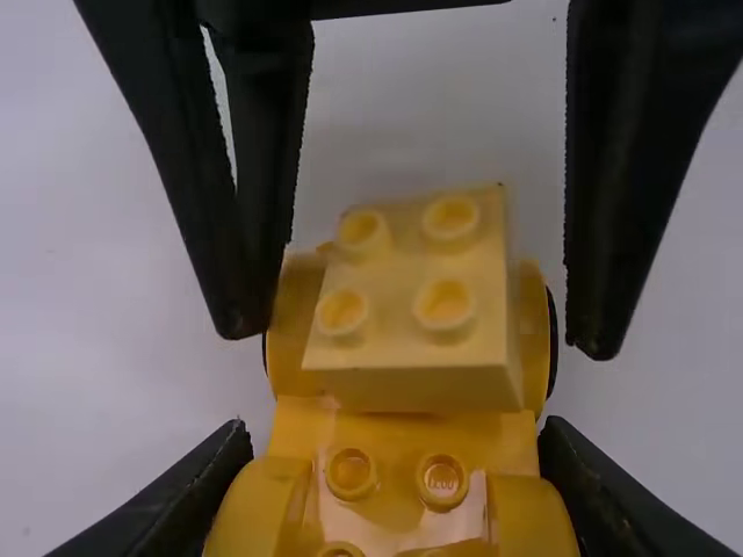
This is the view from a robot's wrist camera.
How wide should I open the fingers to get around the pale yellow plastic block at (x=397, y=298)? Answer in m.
0.032 metres wide.

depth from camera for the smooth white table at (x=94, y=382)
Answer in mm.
It's about 124 millimetres away.

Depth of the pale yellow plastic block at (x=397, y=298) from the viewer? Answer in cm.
The pale yellow plastic block at (x=397, y=298) sits about 7.5 centimetres away.

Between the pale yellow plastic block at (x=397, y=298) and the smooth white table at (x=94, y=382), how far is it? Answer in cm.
Best guess: 9.9 centimetres.

